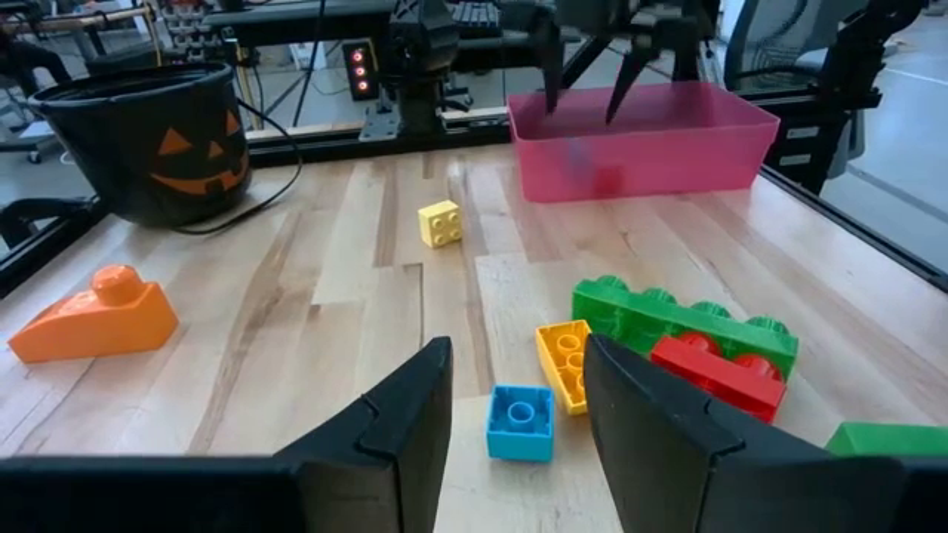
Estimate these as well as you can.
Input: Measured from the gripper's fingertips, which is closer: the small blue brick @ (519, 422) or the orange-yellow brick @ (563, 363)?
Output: the small blue brick
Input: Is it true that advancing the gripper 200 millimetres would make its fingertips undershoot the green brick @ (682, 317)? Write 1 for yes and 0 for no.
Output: 0
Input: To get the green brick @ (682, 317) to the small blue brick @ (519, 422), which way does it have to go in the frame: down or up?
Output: down
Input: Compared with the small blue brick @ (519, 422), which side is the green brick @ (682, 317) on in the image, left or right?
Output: right
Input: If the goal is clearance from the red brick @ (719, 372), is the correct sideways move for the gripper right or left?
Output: left
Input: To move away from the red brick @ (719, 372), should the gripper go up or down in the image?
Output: up
